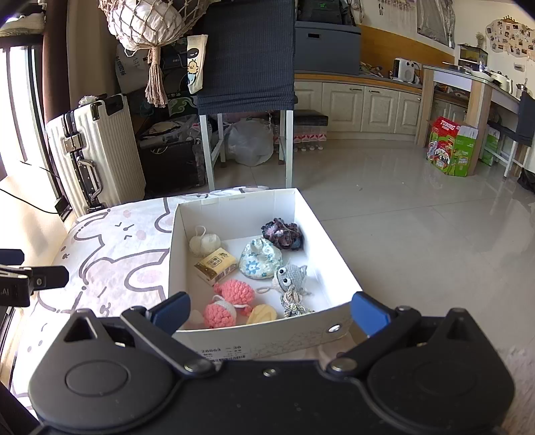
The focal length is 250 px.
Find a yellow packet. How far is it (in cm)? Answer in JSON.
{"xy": [216, 266], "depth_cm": 47.8}
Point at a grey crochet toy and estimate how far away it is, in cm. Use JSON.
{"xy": [289, 275], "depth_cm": 43.3}
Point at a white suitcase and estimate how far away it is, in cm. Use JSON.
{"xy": [97, 147], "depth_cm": 61.2}
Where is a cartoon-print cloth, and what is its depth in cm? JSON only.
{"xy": [117, 247], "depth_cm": 56.3}
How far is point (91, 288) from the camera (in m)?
0.45
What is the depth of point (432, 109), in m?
1.69
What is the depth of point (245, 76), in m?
0.76
